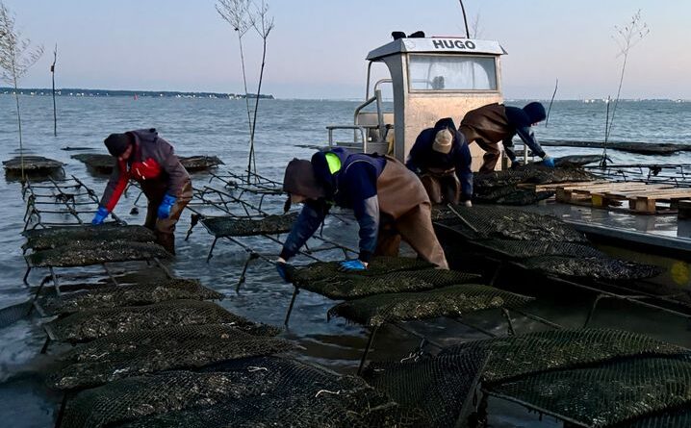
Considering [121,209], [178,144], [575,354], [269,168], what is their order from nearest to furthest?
[575,354] < [121,209] < [269,168] < [178,144]

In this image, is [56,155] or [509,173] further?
[56,155]

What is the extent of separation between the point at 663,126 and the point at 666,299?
189ft

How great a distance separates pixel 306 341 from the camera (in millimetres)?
6105

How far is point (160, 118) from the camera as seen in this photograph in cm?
7181

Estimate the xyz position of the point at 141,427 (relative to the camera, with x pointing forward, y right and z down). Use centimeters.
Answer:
(302, -93, 98)

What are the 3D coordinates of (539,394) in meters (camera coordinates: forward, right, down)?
(3.35, 0.99, 0.92)

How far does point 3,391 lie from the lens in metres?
5.03

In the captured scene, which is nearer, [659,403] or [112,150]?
[659,403]

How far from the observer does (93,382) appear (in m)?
3.67

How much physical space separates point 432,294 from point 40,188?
13.0 meters

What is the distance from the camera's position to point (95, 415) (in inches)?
124

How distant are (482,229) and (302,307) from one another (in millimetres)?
2110

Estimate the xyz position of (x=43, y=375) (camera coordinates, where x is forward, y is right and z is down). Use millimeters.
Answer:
(5289, -2425, 1300)

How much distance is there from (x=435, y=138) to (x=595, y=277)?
2791mm

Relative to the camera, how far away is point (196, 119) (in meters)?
70.6

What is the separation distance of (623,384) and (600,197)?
5.54m

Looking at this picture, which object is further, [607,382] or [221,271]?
[221,271]

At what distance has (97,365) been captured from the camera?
3.86m

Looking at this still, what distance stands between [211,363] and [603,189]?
254 inches

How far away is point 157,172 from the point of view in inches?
340

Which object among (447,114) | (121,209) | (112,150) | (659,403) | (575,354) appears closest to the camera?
(659,403)

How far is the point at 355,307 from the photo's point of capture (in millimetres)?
4727
